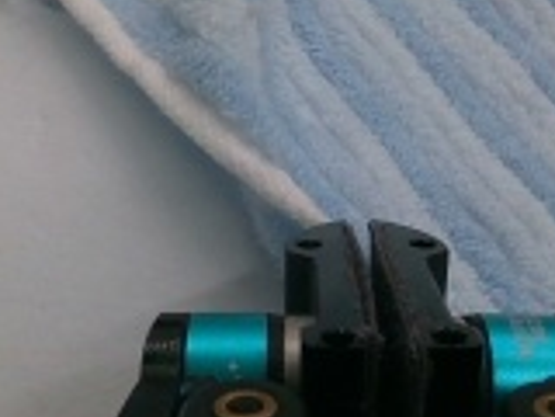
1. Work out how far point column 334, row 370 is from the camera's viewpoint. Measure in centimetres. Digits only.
7.5
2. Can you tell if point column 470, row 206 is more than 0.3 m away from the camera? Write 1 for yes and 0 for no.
0
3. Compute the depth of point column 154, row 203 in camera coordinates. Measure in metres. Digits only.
0.124
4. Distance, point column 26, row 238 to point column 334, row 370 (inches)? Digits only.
2.5
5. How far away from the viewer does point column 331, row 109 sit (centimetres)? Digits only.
14.1
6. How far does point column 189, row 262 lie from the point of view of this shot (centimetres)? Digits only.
11.8
